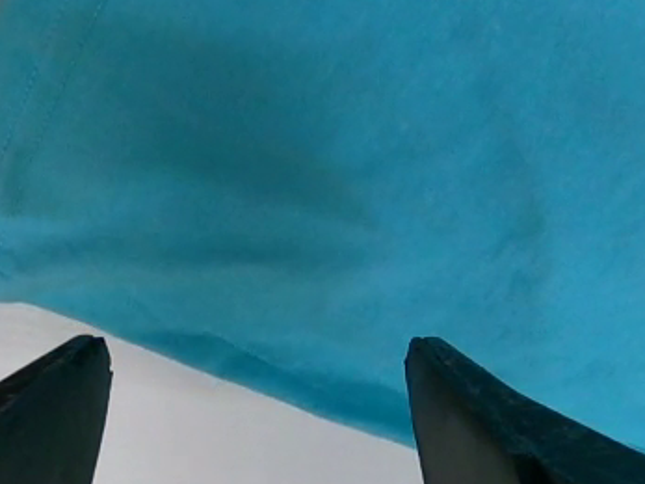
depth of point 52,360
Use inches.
It's roughly 4.9 in from the lens.

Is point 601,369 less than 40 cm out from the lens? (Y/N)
Y

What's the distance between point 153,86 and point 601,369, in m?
~0.137 m

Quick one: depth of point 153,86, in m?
Somewhere near 0.159 m.

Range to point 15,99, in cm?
It's 15.9 cm away.

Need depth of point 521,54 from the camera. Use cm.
15.7 cm, roughly.

